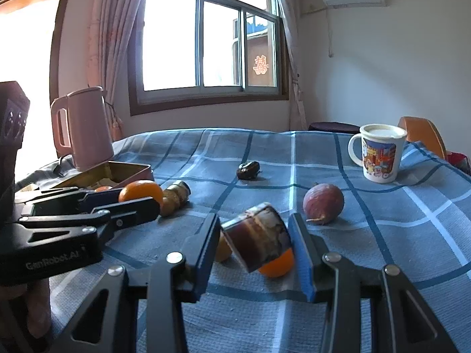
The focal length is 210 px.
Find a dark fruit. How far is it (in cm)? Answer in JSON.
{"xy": [324, 199], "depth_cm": 21.8}
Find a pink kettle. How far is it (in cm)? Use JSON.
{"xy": [90, 148], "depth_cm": 43.3}
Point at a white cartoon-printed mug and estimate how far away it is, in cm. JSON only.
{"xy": [383, 142], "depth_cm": 30.1}
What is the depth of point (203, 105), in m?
1.569
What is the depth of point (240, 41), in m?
1.781
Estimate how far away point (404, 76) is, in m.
1.656
